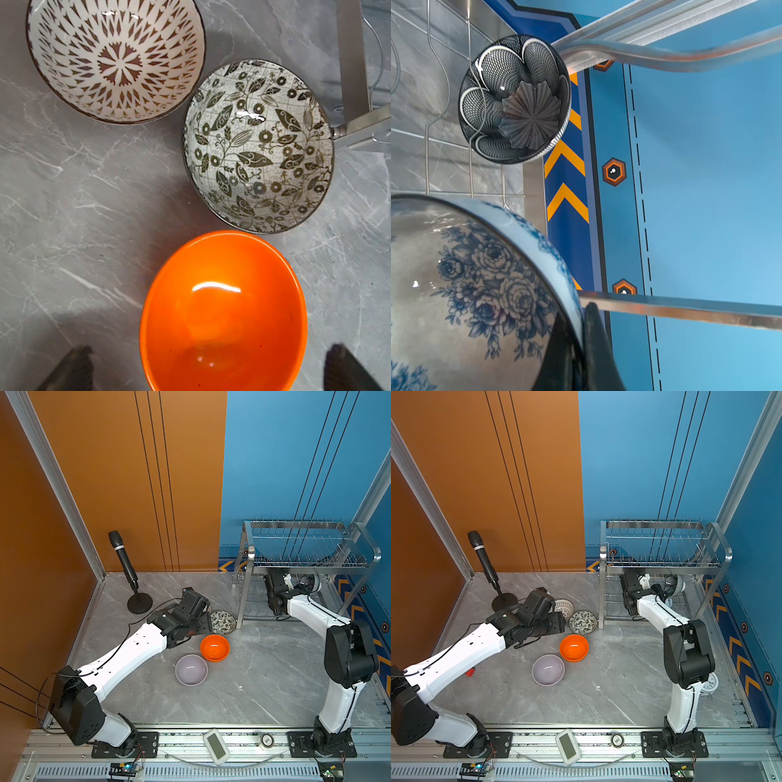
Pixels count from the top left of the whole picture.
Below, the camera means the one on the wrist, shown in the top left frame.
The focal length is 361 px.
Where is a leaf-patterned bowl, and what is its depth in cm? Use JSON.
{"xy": [258, 146], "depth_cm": 30.2}
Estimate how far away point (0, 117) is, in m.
0.257
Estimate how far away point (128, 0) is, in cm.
27.0
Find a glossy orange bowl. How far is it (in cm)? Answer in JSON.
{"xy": [223, 330], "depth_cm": 26.5}
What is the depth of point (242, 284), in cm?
26.0
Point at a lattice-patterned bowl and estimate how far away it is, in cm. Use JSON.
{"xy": [115, 35], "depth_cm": 27.6}
